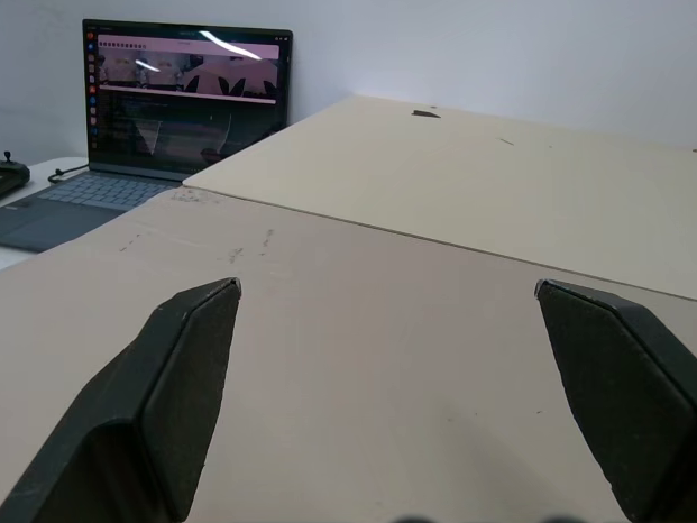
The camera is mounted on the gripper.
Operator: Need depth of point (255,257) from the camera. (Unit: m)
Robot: Maybe 0.239 m.
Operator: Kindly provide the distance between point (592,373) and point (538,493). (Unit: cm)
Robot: approx 6.5 cm
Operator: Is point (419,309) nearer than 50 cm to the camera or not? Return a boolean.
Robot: true
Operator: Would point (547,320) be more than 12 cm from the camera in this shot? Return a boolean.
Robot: false
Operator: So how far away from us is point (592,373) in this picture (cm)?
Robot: Close to 8.0 cm.
